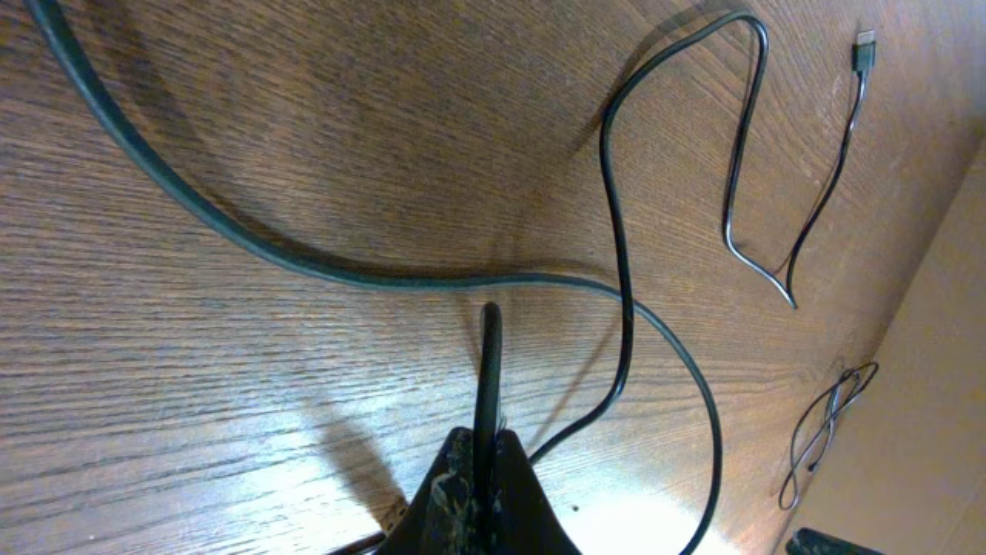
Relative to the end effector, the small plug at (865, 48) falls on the right.
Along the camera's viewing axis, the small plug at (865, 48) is 31 cm out.
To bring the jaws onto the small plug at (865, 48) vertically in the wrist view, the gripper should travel 7 cm up.
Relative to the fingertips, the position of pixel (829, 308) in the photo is higher.
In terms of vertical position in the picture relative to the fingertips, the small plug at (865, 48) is further up.
